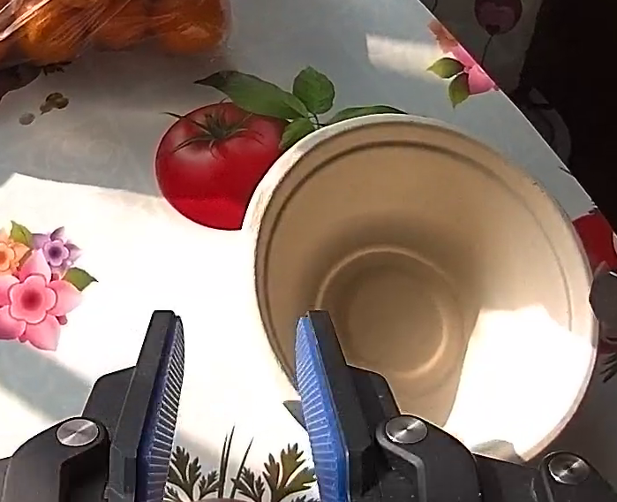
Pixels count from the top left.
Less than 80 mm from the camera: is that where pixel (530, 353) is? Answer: nope
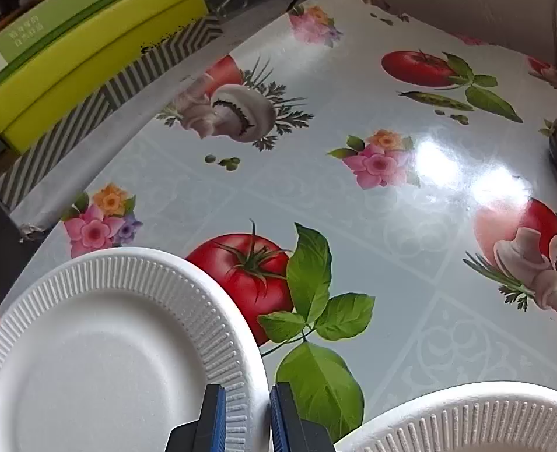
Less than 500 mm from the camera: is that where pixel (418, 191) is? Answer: yep
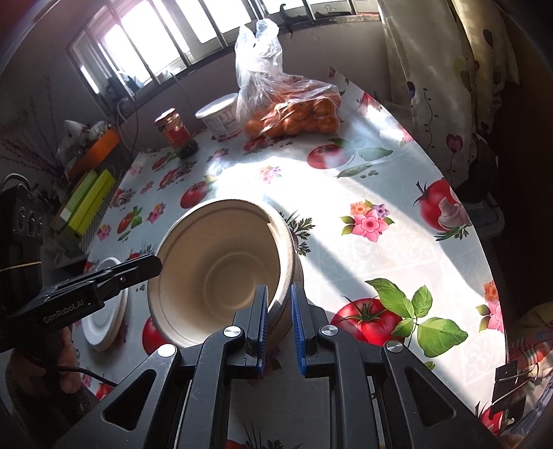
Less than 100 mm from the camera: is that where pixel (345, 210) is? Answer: nope
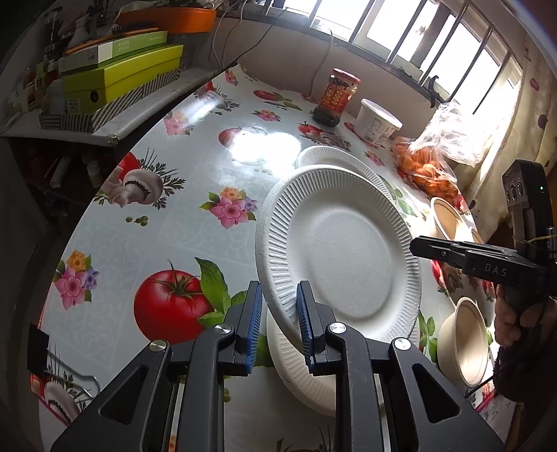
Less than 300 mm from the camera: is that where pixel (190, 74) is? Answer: nope
